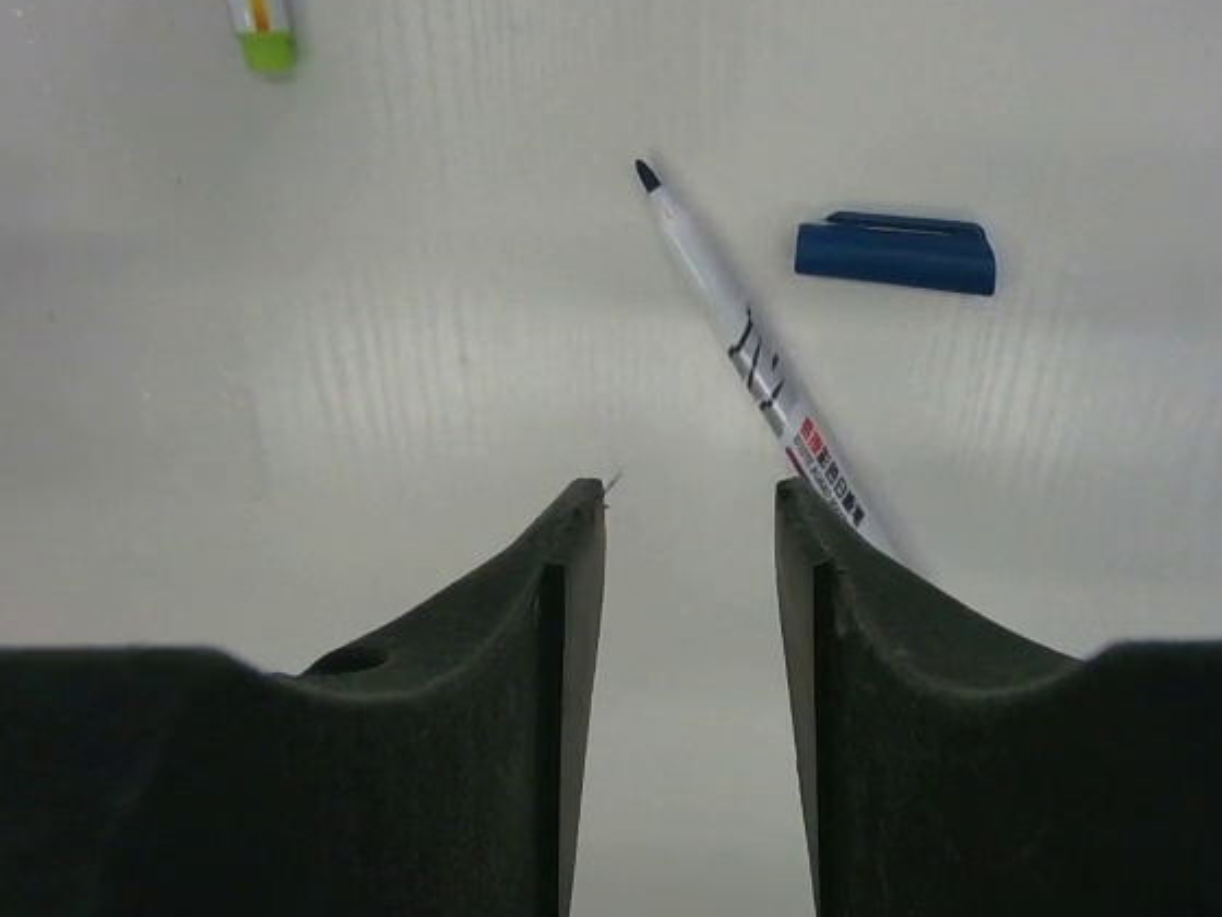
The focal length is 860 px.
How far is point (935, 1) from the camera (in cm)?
16.3
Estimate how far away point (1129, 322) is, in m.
0.18
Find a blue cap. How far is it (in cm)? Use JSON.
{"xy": [882, 249], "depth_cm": 17.5}
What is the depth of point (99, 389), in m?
0.22
